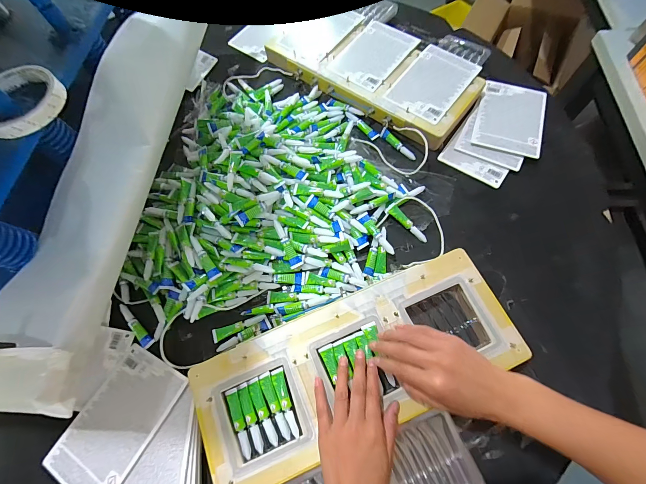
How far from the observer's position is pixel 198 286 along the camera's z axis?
45.0 cm

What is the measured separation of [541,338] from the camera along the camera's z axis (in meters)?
0.43

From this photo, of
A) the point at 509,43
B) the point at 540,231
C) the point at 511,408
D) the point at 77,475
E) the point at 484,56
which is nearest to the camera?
the point at 511,408

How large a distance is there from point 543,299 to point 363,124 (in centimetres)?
42.5

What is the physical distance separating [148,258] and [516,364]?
1.792 feet

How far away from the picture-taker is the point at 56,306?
0.32 metres

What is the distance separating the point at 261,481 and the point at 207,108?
2.025ft

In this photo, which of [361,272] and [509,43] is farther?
[509,43]

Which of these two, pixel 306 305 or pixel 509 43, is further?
pixel 509 43

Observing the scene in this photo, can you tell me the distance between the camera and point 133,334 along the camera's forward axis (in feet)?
1.51

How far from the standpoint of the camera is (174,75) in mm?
463

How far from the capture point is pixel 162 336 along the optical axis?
1.441 feet

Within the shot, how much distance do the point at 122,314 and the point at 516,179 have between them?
2.233 feet

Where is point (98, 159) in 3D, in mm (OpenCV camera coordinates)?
(-280, -103, 374)

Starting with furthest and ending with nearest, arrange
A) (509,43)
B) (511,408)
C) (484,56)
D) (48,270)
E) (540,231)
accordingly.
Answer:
1. (509,43)
2. (484,56)
3. (540,231)
4. (48,270)
5. (511,408)

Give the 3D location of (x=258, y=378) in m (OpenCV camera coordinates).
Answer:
(-0.086, 0.182, 0.400)

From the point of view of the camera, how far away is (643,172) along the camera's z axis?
0.54 meters

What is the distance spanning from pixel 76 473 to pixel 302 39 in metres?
0.81

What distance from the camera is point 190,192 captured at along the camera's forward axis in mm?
506

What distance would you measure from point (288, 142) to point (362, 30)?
0.32 meters

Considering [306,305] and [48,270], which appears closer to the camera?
[48,270]

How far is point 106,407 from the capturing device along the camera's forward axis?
1.369ft

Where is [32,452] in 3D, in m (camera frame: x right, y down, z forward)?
(-0.408, 0.296, 0.421)
